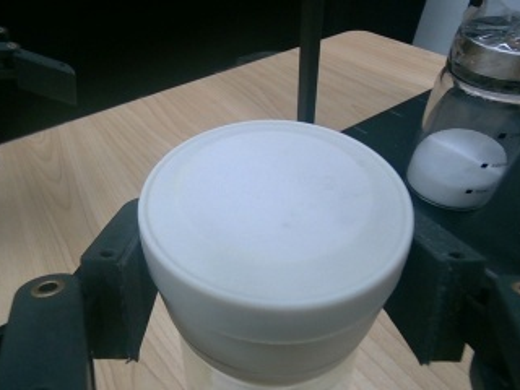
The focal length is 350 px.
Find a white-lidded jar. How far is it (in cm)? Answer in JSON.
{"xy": [277, 221], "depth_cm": 7.3}
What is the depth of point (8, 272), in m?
0.242
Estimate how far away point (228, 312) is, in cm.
6.3
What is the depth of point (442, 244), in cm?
7.6
